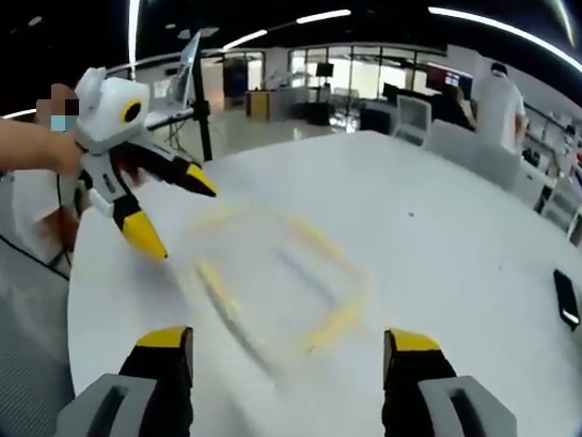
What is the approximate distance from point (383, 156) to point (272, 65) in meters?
5.890

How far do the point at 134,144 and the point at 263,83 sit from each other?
5.918 m

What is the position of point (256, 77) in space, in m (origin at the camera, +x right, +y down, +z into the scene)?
(-0.863, -3.743, 5.097)

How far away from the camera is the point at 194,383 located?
0.153 metres

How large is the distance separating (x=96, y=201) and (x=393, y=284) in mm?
340

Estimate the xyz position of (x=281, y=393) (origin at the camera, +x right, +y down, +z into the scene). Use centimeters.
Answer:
(-0.7, 15.1, 15.3)

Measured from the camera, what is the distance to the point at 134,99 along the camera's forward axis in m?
0.154

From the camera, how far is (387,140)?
0.877m

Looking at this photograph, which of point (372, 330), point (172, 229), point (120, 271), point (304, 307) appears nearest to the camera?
point (372, 330)

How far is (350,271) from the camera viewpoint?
0.902 feet

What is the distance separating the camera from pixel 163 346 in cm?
7.5

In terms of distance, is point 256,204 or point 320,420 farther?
point 256,204

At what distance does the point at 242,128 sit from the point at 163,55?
142.42 inches

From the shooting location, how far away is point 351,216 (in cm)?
37.7

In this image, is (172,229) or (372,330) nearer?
(372,330)

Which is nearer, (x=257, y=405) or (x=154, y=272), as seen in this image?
(x=257, y=405)

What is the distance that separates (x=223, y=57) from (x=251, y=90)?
4.531ft

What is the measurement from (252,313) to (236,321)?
1.9 centimetres

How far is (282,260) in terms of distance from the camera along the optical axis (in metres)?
0.290

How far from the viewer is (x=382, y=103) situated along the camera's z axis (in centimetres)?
405.6

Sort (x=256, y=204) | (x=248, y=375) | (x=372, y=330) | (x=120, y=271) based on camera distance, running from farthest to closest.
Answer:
(x=256, y=204) > (x=120, y=271) > (x=372, y=330) > (x=248, y=375)

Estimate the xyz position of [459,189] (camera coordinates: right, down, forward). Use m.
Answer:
(0.484, -0.091, 0.514)

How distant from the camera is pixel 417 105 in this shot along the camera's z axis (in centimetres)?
174.0
